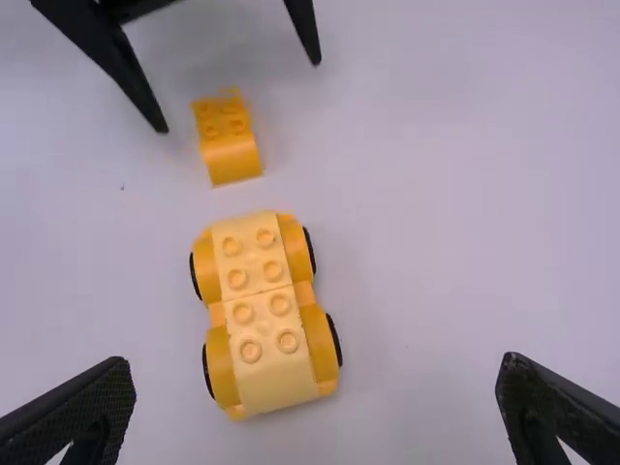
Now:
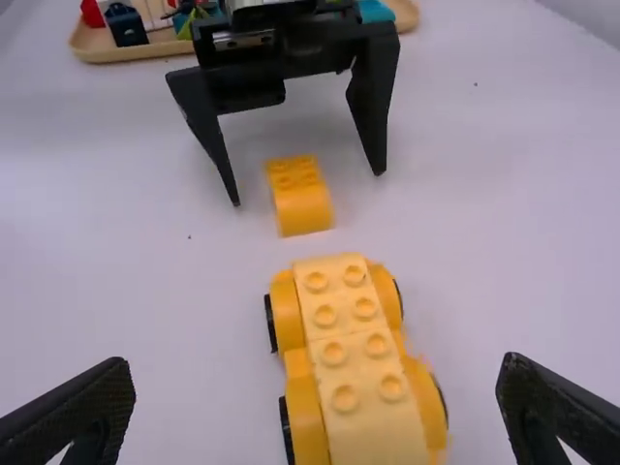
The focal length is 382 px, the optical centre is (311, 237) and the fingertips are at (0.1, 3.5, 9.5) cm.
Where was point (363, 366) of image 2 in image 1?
[267, 322]
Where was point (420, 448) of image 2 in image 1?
[310, 384]
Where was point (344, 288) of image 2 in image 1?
[255, 250]
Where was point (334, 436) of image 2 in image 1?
[241, 379]
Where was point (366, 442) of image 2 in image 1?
[266, 382]
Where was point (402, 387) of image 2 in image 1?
[297, 340]
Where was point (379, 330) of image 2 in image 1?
[282, 290]
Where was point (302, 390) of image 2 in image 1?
[219, 340]
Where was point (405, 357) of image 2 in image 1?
[306, 308]
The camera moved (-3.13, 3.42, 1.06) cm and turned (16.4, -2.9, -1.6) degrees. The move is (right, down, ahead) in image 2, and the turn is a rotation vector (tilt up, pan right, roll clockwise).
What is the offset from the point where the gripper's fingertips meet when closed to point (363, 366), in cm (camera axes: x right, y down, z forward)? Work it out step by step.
In image 1: (267, 322)
Lens distortion: small
With the camera's turn undone = (267, 322) rotated by (-16.4, 2.9, 1.6) degrees = (278, 446)
Parallax in x = 278 - 363 = -85 px
Pixels from centre = 278 - 311 = -33 px
Depth = (focal length * move right - pixels from centre * move ahead) / parallax = (382 * (-3.13) - (-33) * 1.06) / (-85) = (-1195.66 - (-34.98)) / (-85) = -1160.68 / (-85) = 13.7 cm
Right of the camera = (x - centre x) * depth / focal length = (363 - 311) * 13.7 / 382 = 1.9 cm
Down from the camera = (y - centre y) * depth / focal length = (366 - 237) * 13.7 / 382 = 4.6 cm
Offset = (right, down, depth) - fingertips = (1.9, 4.6, 13.7) - (0.1, 3.5, 9.5) = (1.8, 1.1, 4.2) cm
Between the fingers? no
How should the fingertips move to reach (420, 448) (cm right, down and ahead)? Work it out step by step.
In image 1: (310, 384)
Lens distortion: small
With the camera's turn undone = (310, 384) rotated by (-16.4, 2.9, 1.6) degrees = (324, 530)
Parallax in x = 324 - 420 = -96 px
Pixels from centre = 324 - 311 = 13 px
Depth = (focal length * move right - pixels from centre * move ahead) / parallax = (382 * (-3.13) - 13 * 1.06) / (-96) = (-1195.66 - 13.78) / (-96) = -1209.44 / (-96) = 12.6 cm
Right of the camera: about 3.7 cm
Down from the camera: about 7.1 cm
Offset = (right, down, depth) - fingertips = (3.7, 7.1, 12.6) - (0.1, 3.5, 9.5) = (3.6, 3.6, 3.1) cm
Between the fingers? no
